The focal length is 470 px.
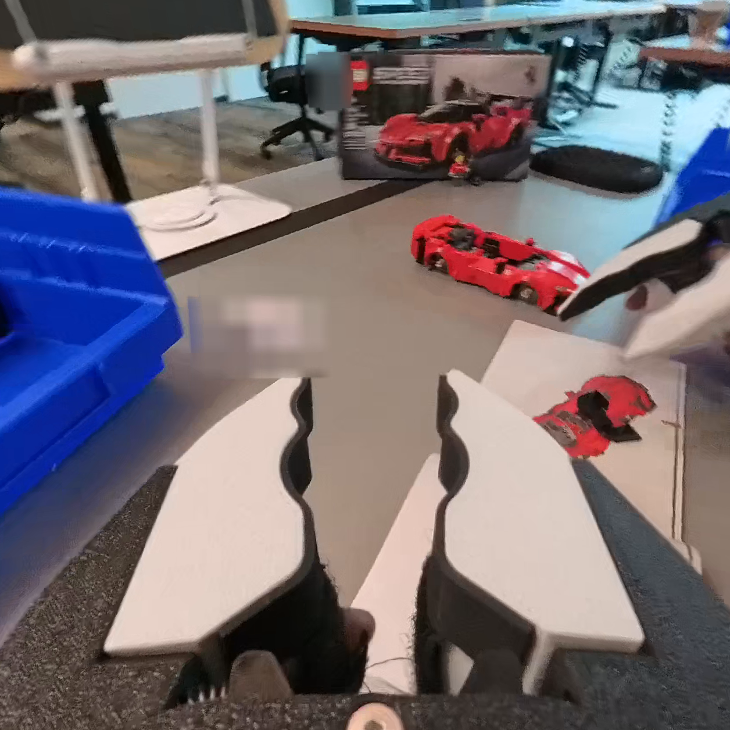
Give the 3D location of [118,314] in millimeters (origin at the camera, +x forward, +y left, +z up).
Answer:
(304, 155, 29)

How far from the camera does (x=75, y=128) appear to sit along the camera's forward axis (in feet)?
1.512

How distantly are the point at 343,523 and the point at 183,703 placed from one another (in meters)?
0.179

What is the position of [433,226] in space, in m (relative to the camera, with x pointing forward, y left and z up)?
(0.464, -0.066, 0.129)

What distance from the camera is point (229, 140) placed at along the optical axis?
3746mm

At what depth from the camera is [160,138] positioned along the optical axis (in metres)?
3.818

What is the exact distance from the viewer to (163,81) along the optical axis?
14.448ft

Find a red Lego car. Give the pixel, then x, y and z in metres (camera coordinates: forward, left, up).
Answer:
(494,262), at (0.408, -0.111, 0.084)

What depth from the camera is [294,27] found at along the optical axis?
2590mm

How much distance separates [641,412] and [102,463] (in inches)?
12.95

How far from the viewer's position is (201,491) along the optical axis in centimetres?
8.6

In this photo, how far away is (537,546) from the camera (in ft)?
0.237

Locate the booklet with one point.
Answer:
[573,371]

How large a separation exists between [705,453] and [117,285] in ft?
1.204

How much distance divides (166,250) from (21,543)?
333 mm

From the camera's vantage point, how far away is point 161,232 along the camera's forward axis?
20.58 inches
